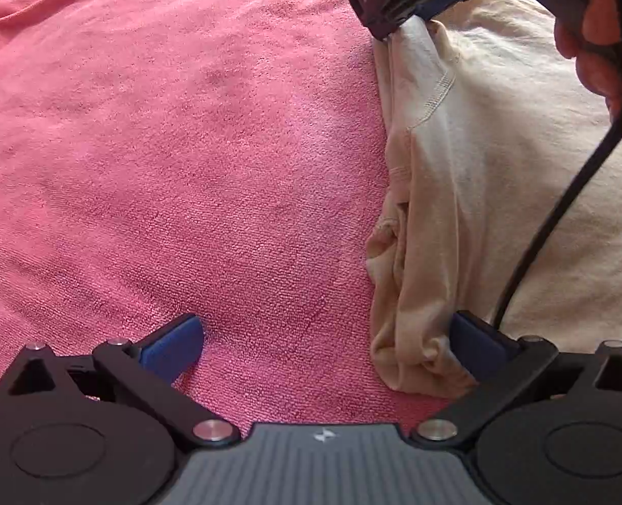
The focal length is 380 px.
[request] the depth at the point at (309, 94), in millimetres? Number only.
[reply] 229
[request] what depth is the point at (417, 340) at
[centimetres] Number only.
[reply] 13.7
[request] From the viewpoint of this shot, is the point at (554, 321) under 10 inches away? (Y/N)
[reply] Y
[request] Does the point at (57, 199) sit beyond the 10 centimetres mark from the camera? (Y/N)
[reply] Y
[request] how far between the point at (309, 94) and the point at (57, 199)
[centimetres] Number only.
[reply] 17.7
